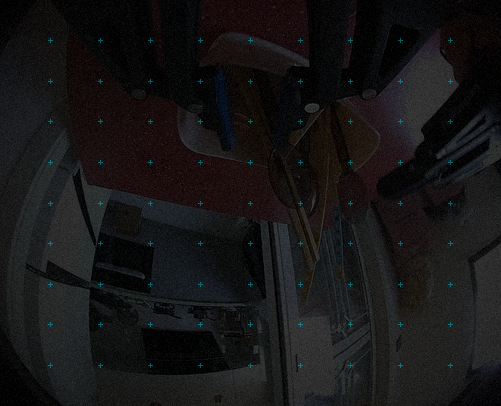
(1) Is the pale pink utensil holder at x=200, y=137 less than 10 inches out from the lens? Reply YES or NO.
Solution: YES
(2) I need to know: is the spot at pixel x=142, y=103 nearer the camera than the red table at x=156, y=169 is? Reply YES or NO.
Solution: YES
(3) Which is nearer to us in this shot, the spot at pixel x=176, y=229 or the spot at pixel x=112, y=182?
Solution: spot at pixel x=112, y=182
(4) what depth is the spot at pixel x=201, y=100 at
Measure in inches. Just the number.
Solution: 2.9
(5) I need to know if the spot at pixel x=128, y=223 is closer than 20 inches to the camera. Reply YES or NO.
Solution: NO
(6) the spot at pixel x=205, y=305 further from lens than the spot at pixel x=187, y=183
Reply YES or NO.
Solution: YES
